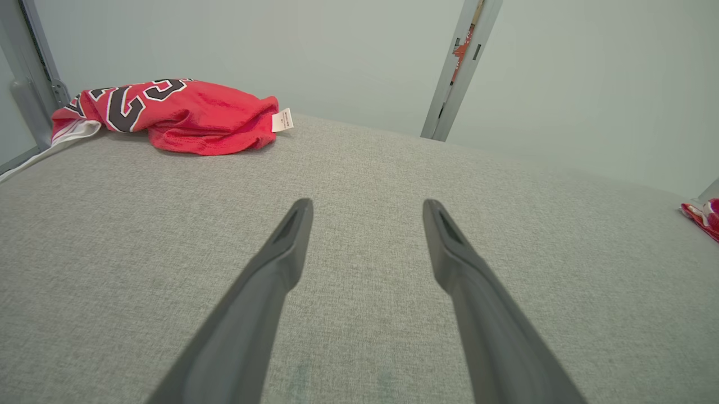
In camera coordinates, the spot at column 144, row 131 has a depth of 31.8 cm.
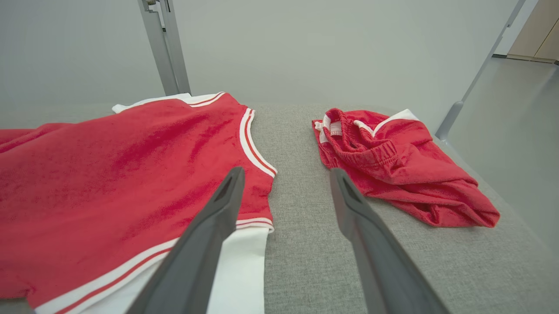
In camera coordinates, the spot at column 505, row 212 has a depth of 23.0 cm.
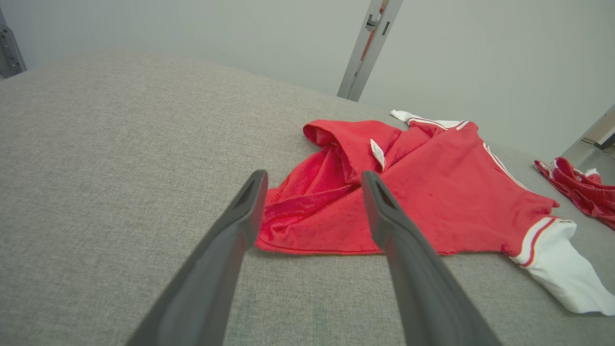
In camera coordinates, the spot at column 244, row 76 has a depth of 39.9 cm.
